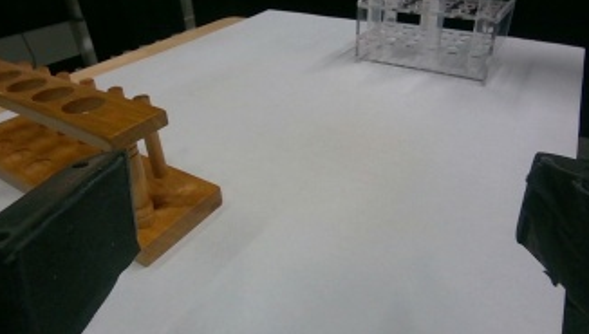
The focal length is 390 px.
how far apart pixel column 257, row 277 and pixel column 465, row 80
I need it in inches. Just about 13.2 in.
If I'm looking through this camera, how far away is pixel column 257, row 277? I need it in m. It's about 0.218 m away.
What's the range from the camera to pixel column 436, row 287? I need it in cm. About 20.8 cm.
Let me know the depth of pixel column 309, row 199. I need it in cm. I'd say 27.1 cm.
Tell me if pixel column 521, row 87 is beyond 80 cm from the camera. No.
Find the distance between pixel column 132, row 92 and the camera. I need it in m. I'd say 0.432 m.
